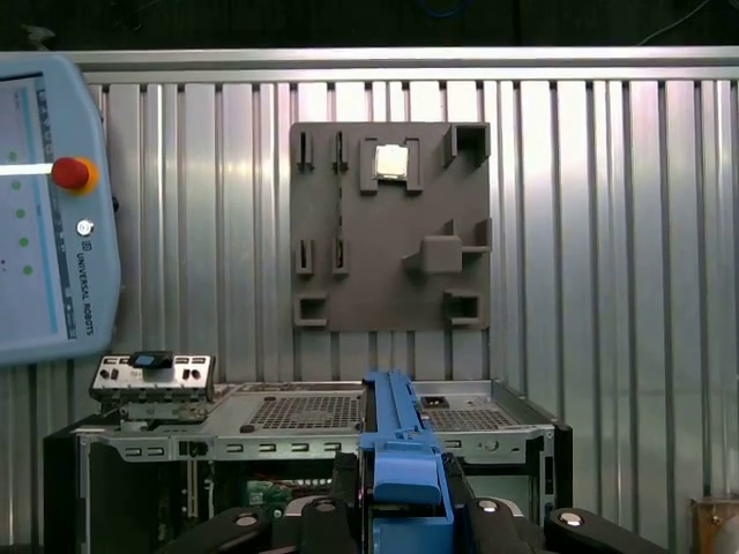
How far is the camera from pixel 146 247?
47.5 centimetres

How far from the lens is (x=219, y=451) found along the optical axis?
1.006 ft

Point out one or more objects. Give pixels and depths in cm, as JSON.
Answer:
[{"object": "teach pendant", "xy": [45, 219], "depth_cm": 43.9}]

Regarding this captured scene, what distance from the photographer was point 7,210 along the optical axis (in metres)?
0.44

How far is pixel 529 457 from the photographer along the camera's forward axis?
317mm

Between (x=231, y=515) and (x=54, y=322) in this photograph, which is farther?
(x=54, y=322)

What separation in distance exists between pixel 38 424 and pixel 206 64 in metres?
0.42

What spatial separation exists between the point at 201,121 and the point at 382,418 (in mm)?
417

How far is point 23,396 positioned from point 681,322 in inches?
27.59

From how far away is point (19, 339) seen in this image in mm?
442

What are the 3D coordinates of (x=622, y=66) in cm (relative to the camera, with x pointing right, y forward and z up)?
(27.3, 48.7, 23.3)

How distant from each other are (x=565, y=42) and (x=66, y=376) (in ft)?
4.72

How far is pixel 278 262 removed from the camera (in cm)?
47.7

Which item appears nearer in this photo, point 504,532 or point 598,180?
point 504,532

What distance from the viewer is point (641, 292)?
19.06 inches

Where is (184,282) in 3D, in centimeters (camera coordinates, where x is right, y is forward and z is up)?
(-19.4, 47.5, 0.0)

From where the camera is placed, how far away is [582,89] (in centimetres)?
48.6
